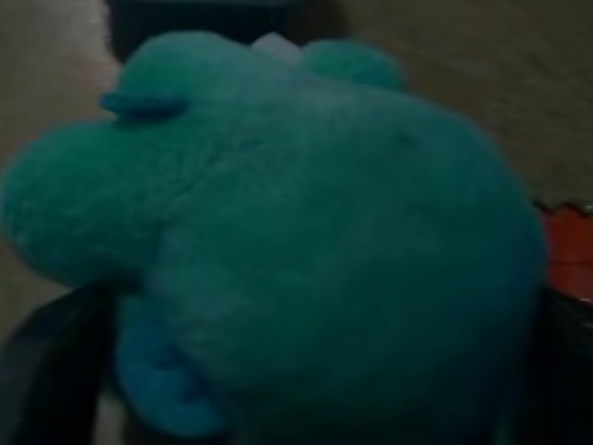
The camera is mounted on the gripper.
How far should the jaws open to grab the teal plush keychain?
roughly 76 millimeters

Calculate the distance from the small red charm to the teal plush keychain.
roughly 75 millimeters

